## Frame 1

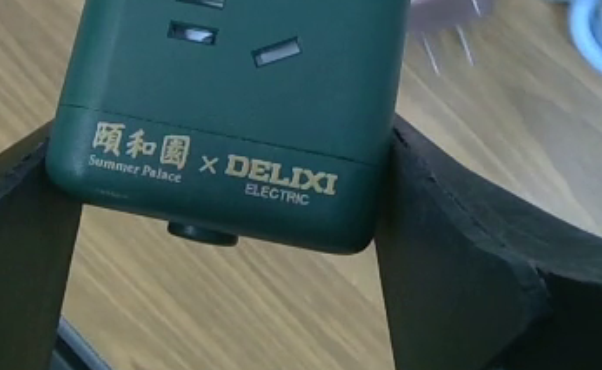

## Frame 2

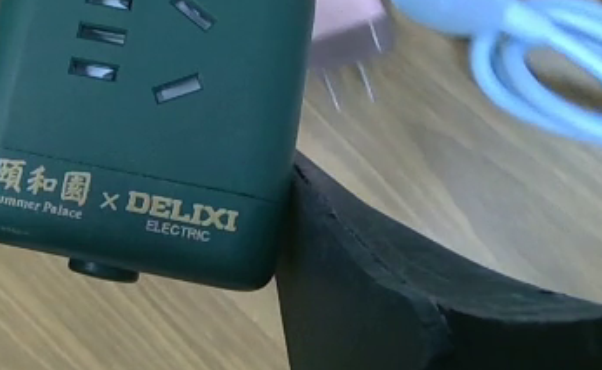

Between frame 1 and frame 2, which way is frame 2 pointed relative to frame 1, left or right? Right
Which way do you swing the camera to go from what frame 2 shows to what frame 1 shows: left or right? Left
